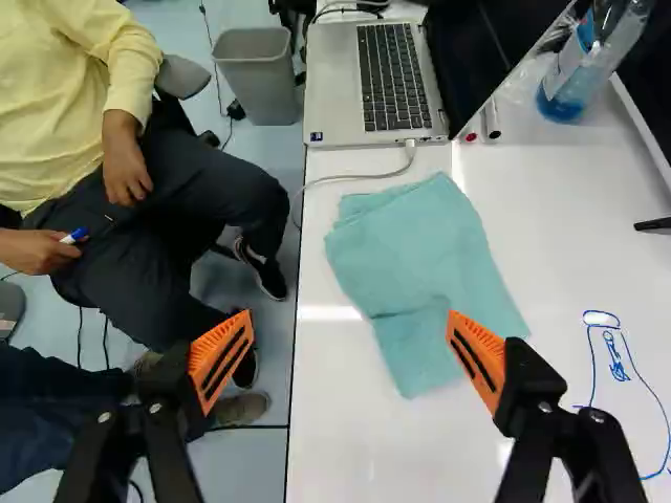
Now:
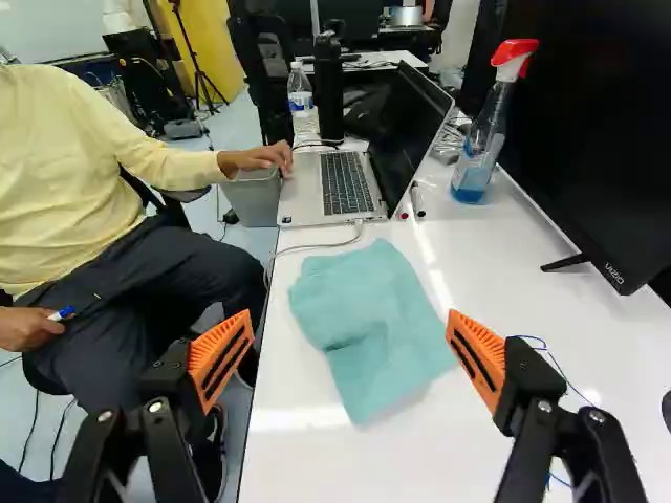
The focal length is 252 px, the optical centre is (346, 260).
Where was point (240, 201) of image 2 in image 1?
[244, 89]
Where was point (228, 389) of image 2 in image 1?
[252, 297]
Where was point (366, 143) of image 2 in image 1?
[423, 9]
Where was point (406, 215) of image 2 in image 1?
[473, 136]
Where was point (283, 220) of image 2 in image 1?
[312, 137]
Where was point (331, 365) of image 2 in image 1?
[379, 337]
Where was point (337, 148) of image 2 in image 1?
[380, 16]
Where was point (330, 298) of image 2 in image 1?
[377, 254]
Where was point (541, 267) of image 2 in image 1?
[635, 225]
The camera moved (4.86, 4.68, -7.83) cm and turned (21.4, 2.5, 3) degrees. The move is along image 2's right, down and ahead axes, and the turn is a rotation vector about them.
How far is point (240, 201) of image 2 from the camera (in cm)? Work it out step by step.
Same point in image 1: (244, 89)
Lens distortion: small
Corrected for the turn = (244, 89) rotated by (-21.4, -2.5, -3) degrees = (242, 206)
Disparity in y = 206 - 201 = 5 px, too small to triangulate
Depth by eye ~ 152.8 cm
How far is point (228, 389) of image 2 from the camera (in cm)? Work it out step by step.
Same point in image 1: (252, 297)
Lens distortion: small
Corrected for the turn = (252, 297) rotated by (-21.4, -2.5, -3) degrees = (229, 412)
Disparity in y = 412 - 389 = 23 px
Pixels from centre = 412 - 260 = 152 px
Depth = (focal length * move down - pixels from centre * move ahead) / disparity = (252 * 4.68 - 152 * (-7.83)) / 23 = (1179.36 - (-1190.16)) / 23 = 2369.52 / 23 = 103.0 cm
